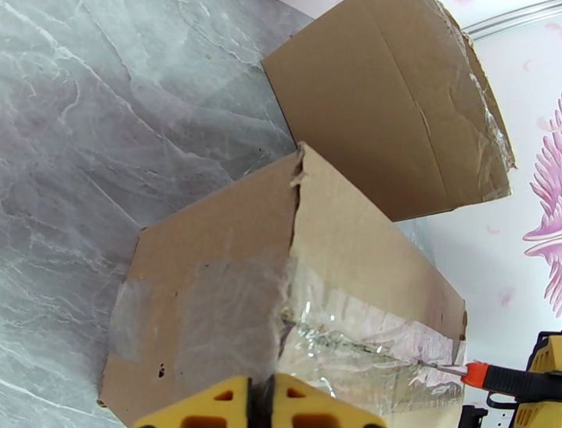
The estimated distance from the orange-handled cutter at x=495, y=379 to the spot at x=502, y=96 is 731 millimetres.
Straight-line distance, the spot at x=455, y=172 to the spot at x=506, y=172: 51 millimetres.
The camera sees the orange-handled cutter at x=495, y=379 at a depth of 130 millimetres.
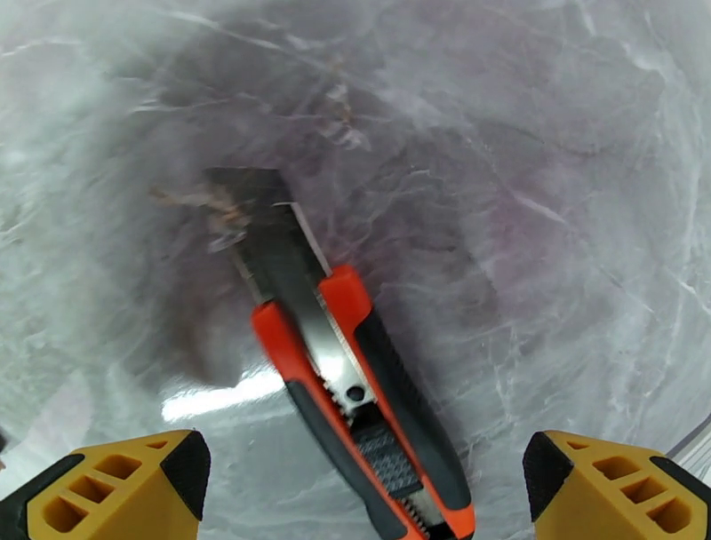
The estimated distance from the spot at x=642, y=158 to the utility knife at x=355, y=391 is 119 millimetres.
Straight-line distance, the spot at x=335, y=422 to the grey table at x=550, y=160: 94 millimetres.
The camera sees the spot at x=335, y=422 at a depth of 94 millimetres.
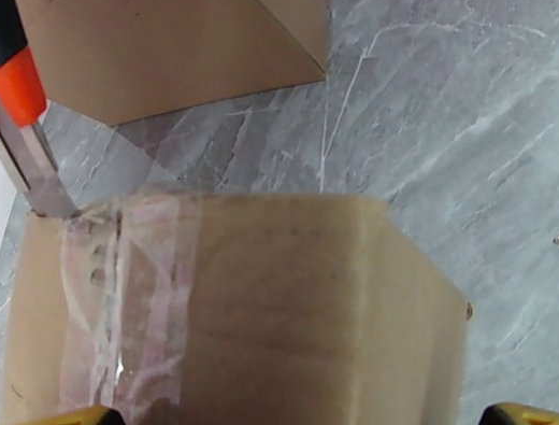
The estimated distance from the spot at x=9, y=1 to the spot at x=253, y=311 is 95 millimetres.
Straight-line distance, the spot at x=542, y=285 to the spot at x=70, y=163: 434 millimetres.
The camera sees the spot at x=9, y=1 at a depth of 87 millimetres.
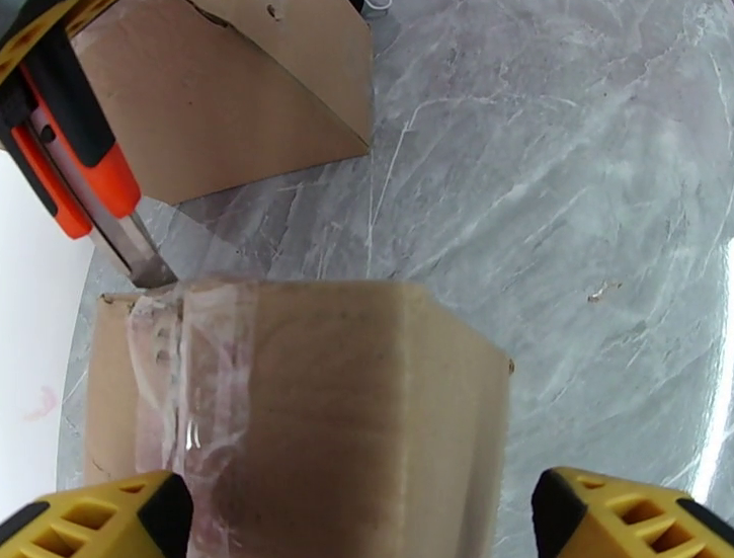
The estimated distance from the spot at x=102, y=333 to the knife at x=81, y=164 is 65 millimetres.
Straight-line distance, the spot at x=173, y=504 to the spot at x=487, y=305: 201 millimetres.
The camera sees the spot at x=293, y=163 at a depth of 321 millimetres.
